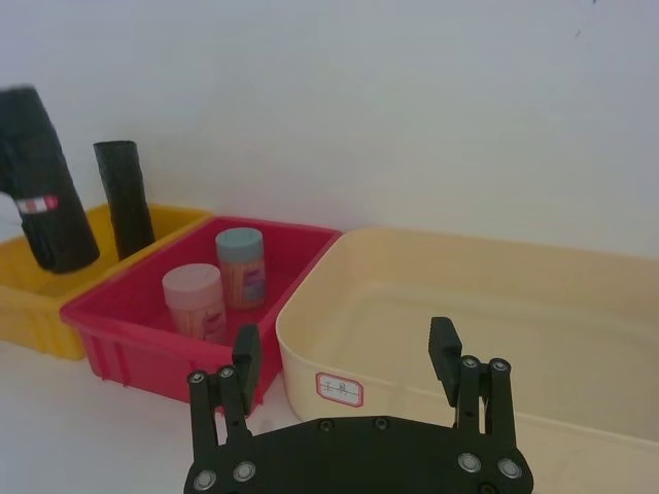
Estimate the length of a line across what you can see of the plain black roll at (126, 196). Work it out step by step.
True span ~ 4.1 cm
Edges: (108, 201), (144, 193)
Span in pixels = sqrt((144 - 108)**2 + (201 - 193)**2) = 37 px
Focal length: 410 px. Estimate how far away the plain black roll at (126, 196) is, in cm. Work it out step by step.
Distance = focal length * true span / span in pixels = 410 * 4.1 / 37 = 45.4 cm
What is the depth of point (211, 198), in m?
0.539
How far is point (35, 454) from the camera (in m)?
0.294
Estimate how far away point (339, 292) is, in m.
0.445
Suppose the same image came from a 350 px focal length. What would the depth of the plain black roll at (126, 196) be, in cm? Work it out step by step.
Distance = focal length * true span / span in pixels = 350 * 4.1 / 37 = 38.8 cm
